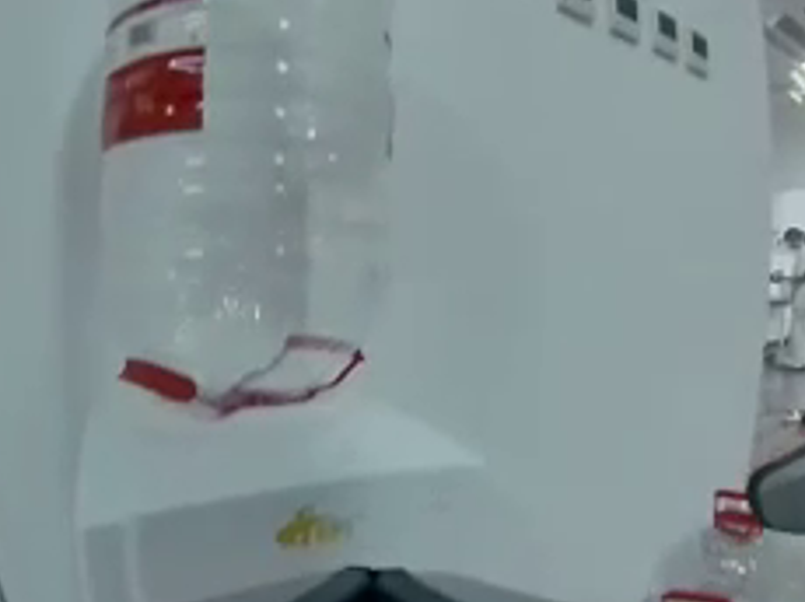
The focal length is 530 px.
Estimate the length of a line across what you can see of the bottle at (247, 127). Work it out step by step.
Real size ~ 21.3 cm
Opposite edges: (102, 124), (389, 130)
Apparent size = sqrt((389 - 102)**2 + (130 - 124)**2) = 287 px
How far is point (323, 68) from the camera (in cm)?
35.4
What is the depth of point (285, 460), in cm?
35.9
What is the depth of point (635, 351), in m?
0.91
